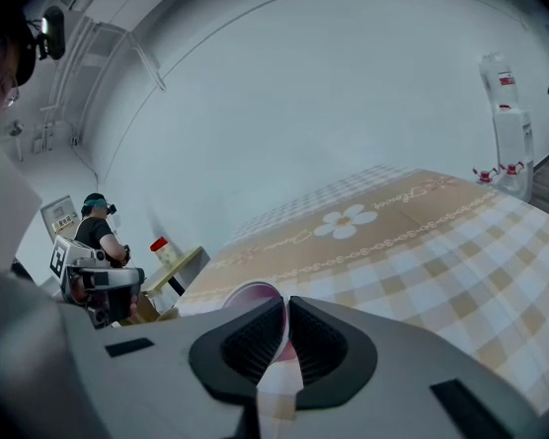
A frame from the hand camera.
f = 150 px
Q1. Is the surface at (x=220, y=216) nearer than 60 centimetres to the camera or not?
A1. no

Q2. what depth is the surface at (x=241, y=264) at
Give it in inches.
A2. 18.9

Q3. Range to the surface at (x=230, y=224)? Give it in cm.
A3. 118.5

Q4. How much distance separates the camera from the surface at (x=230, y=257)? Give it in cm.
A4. 58.5

